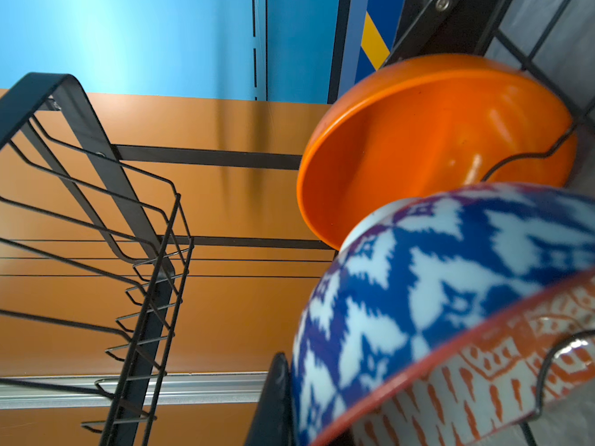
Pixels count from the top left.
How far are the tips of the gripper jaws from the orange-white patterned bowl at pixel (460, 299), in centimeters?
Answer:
6.4 cm
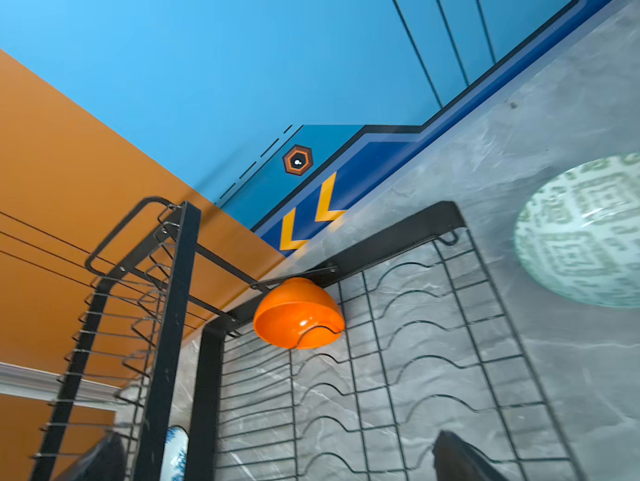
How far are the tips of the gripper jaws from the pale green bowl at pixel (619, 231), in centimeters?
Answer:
34.2 cm
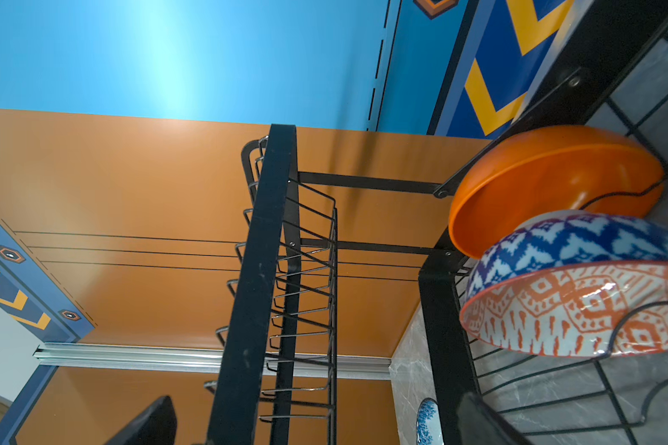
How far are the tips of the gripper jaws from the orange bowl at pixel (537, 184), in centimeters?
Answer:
21.4 cm
